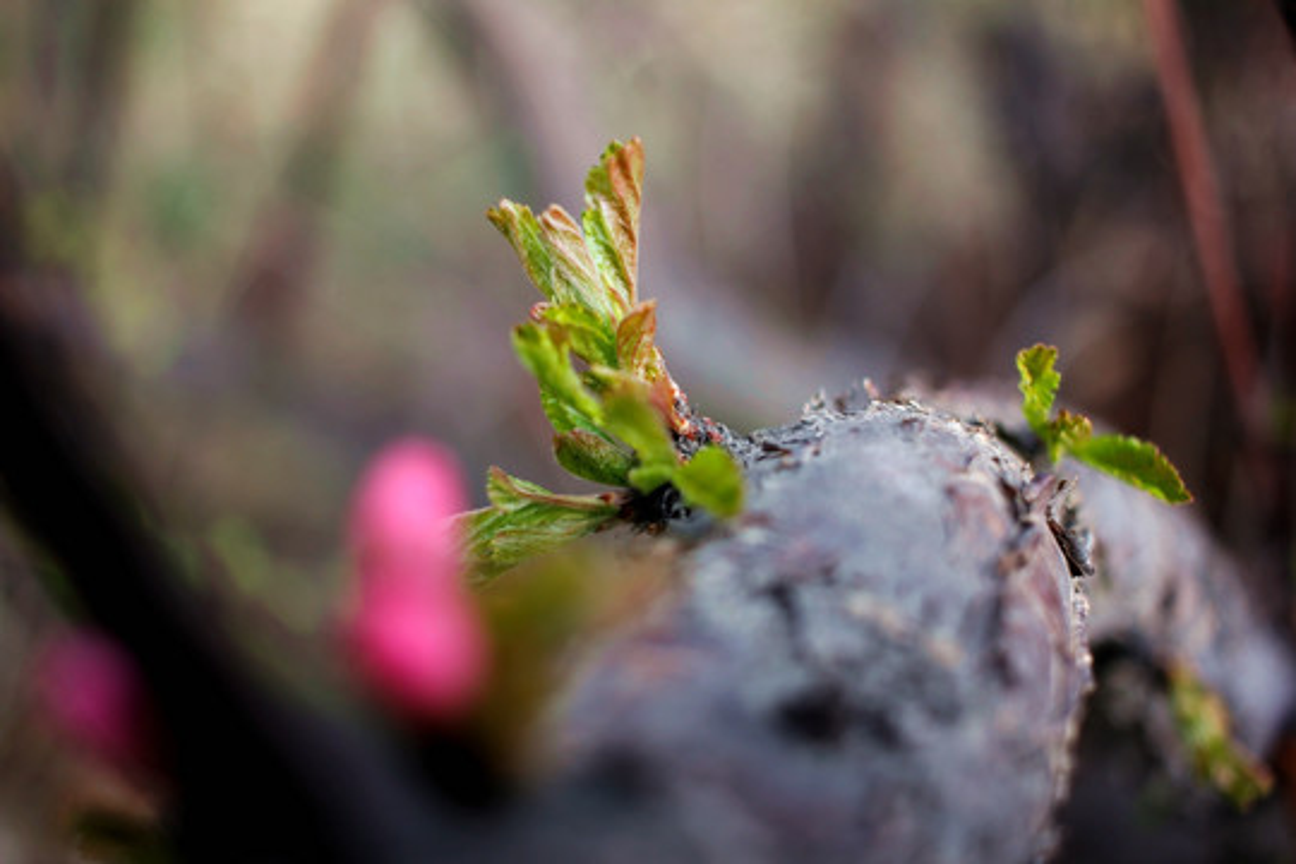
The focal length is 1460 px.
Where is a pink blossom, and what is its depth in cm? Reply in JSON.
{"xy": [414, 586], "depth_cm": 9.9}
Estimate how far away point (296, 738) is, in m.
0.090
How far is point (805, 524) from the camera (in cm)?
12.6
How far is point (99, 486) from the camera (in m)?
0.089
